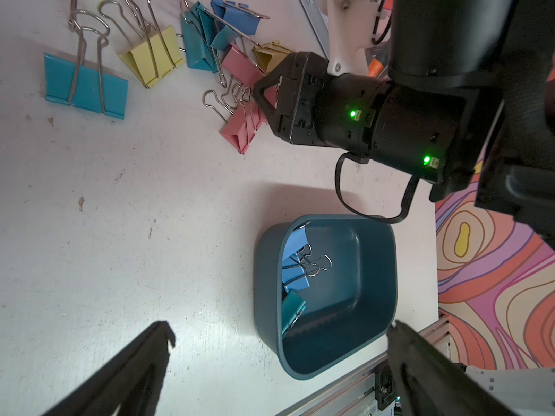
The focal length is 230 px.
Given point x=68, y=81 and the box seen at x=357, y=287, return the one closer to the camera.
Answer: point x=68, y=81
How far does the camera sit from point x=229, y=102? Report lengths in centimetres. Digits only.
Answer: 27.7
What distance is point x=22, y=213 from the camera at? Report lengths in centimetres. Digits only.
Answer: 16.9
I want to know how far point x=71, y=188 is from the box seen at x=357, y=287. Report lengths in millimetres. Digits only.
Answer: 404
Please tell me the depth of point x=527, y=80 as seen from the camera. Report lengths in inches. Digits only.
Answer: 4.4
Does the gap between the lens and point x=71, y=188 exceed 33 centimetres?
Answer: no
